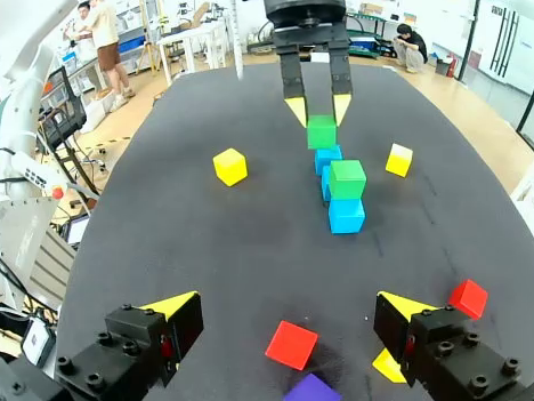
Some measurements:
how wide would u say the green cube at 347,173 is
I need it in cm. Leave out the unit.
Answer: 3.4
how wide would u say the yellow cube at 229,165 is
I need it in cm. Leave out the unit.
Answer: 3.8
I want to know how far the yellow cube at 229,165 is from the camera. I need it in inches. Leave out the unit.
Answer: 10.9
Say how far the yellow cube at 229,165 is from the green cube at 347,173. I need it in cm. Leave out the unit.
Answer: 13.9
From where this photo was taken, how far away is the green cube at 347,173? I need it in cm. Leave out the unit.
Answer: 22.9
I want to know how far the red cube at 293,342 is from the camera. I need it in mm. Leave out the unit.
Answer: 158
